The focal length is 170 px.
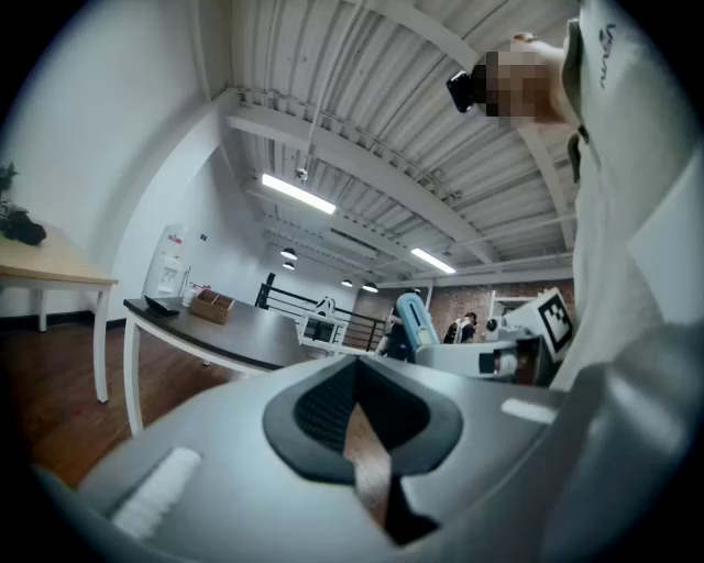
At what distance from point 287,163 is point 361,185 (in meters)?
1.347

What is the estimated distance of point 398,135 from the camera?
154.8cm

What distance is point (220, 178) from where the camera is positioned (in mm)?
2132

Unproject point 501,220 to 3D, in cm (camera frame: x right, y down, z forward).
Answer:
(248.0, -96.0, 215.3)

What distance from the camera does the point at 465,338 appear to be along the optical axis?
252.9 centimetres

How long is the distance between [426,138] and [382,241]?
9.017 feet

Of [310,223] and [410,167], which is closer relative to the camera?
[410,167]

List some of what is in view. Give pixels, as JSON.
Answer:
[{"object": "knife", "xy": [413, 328]}]

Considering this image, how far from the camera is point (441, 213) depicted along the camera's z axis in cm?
233.9

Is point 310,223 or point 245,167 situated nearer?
point 245,167

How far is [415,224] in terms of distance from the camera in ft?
10.641

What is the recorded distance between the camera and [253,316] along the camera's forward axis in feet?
3.733

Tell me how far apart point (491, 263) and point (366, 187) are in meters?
2.958

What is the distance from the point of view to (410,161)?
6.071 feet

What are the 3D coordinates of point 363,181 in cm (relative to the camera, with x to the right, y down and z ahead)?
(17.5, -157.2, 249.9)

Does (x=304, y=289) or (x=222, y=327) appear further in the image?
(x=304, y=289)

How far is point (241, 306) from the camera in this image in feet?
4.249

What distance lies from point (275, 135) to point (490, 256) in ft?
13.705
